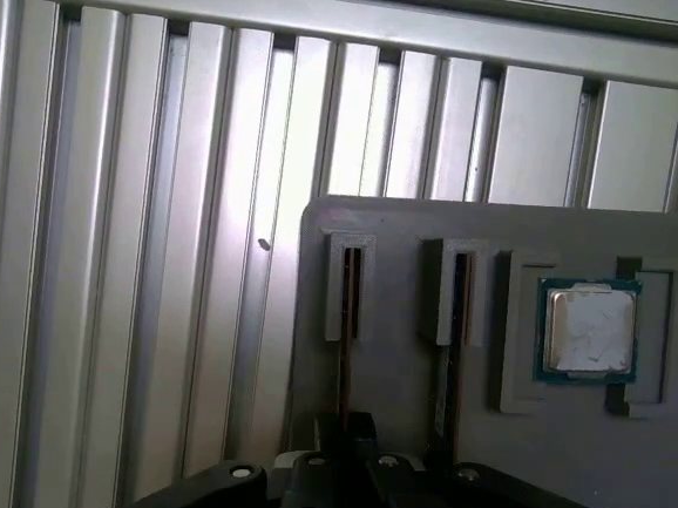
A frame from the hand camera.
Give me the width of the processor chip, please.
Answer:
1.4 in
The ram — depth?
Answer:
6.5 in
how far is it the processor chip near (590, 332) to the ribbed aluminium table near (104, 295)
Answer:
6.9 in
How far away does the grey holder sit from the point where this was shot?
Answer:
6.7 in
